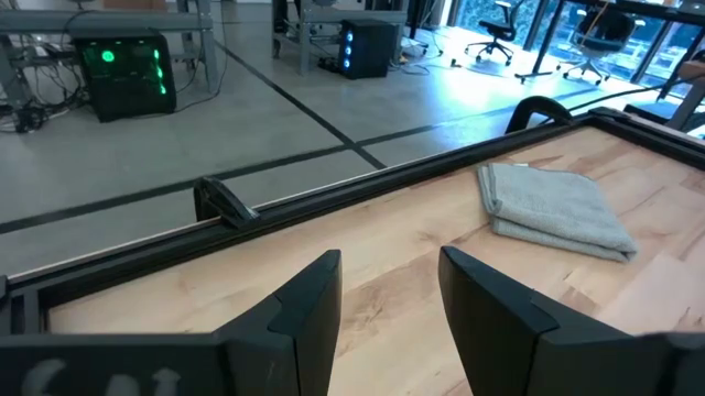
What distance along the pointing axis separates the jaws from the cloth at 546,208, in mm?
277 mm ahead.
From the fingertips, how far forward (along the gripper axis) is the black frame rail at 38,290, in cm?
Approx. 10.8 cm.
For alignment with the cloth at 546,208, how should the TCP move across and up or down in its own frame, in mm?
The in-plane displacement from the gripper axis to the cloth at 546,208 amounts to 204 mm to the right and 88 mm down.
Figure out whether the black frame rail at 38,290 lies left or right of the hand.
I'd say left.
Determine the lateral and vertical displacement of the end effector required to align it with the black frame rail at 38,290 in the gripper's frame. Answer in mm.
It's 227 mm to the left and 84 mm down in the gripper's frame.
